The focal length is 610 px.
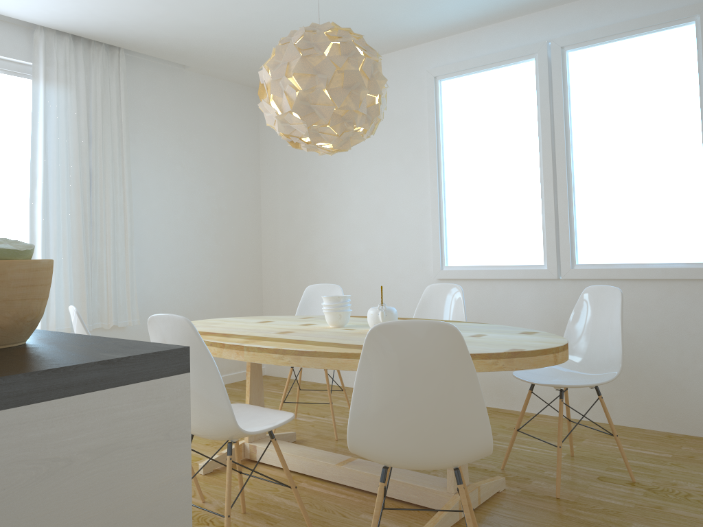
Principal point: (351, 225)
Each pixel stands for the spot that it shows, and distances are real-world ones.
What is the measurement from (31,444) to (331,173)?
14.9ft

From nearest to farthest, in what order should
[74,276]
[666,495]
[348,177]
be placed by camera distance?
[666,495] < [74,276] < [348,177]

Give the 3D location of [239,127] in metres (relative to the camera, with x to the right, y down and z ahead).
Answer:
(-1.03, -0.90, 5.59)

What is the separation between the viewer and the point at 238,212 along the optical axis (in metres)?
5.53

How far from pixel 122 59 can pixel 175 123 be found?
2.15ft

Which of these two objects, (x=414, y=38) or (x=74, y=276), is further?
(x=414, y=38)

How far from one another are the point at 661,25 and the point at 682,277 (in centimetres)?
149

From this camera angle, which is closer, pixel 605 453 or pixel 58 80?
pixel 605 453

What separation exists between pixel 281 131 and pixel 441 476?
184 centimetres

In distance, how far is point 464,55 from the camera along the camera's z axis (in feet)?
14.6

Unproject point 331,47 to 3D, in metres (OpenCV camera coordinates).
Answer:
(-0.09, -0.80, 2.74)

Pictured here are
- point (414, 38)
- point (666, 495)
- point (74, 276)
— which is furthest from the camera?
point (414, 38)

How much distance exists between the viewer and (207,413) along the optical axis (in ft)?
6.89

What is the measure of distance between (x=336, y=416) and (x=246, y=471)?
1.11 metres

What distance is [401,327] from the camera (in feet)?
5.58

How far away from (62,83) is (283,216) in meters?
2.13

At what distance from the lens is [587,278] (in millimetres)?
3825

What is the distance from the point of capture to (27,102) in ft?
13.8

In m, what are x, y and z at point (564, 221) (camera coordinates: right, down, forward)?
(1.38, -0.02, 3.92)

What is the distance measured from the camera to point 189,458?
36.6 inches

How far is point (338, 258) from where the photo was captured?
5151mm

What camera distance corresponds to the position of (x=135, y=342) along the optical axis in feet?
3.32

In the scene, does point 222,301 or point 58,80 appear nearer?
point 58,80
